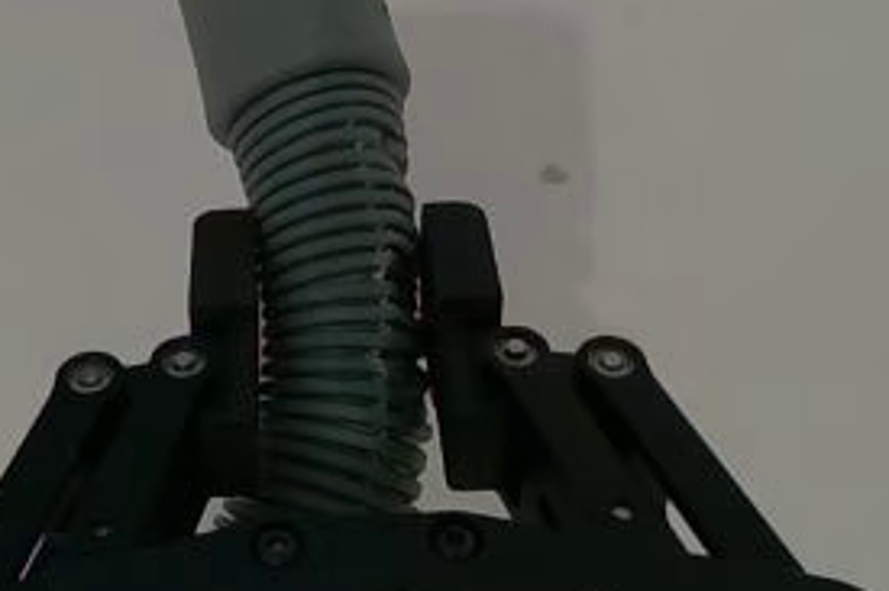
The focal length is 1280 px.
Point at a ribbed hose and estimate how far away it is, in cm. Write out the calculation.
Pixel: (321, 150)
Opposite edges: (263, 300), (411, 288)
Size in the image = sqrt((411 - 263)^2 + (300 - 288)^2) = 148 px
Physical size: about 1.9 cm
Distance from the camera = focal length * physical size / size in the image = 1280 * 1.9 / 148 = 16.4 cm
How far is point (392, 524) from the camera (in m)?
0.115
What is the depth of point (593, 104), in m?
0.262
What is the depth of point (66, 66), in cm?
25.9
